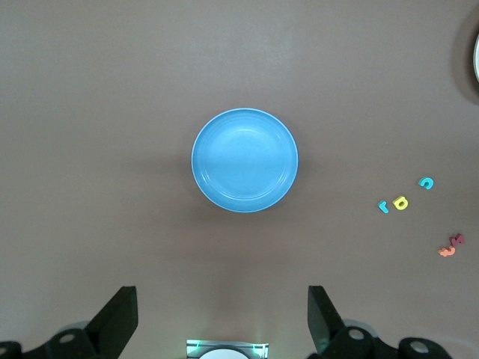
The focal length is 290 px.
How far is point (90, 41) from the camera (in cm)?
50.3
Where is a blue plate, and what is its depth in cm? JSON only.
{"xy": [245, 151], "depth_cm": 55.1}
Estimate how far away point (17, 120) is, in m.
0.54
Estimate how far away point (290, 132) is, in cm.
54.7
